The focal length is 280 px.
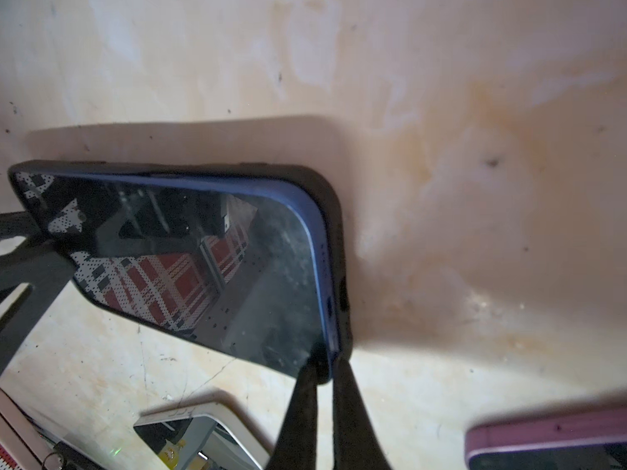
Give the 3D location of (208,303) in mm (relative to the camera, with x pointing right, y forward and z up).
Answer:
(-36, 100, -22)

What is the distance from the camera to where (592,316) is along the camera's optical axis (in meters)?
0.061

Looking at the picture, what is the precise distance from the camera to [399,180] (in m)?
0.064

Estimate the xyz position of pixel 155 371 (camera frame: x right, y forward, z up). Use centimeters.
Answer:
(-9.8, 18.1, -8.0)

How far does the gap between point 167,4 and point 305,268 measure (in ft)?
0.223

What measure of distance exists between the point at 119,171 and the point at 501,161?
0.106 m

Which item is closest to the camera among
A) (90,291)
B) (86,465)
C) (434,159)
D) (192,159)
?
(434,159)

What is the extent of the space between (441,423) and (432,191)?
8.2cm

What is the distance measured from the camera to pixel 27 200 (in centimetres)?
12.1

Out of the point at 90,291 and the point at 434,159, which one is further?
the point at 90,291

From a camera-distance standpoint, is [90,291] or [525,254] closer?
[525,254]

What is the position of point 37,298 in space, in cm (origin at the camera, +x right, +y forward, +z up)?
(-11.6, 12.4, -2.5)

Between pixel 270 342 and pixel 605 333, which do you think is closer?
pixel 605 333

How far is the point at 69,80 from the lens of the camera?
0.091m

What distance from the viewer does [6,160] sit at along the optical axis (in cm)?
13.3

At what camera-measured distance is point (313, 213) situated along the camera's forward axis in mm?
66

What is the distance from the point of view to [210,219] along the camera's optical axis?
78mm

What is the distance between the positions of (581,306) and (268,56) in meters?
0.089

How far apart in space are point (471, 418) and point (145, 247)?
0.123 m

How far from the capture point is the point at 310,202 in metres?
0.066

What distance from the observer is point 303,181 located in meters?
0.068

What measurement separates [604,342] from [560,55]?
2.40 inches

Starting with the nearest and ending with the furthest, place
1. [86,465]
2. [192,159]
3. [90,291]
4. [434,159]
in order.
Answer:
[434,159] → [192,159] → [90,291] → [86,465]
